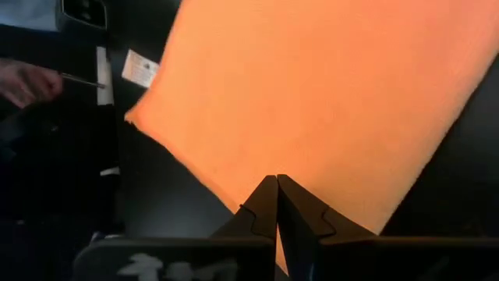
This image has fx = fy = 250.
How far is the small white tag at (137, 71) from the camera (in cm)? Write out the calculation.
Real span: about 2.6 cm
Endpoints: (133, 81), (144, 58)
Apparent span = sqrt((144 - 133)^2 + (81 - 58)^2) = 25 px
Depth = focal length * real span / apparent span = 250 * 2.6 / 25 = 26.0 cm
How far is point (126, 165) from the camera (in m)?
0.250
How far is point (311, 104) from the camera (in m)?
0.135
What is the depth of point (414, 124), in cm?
10.7
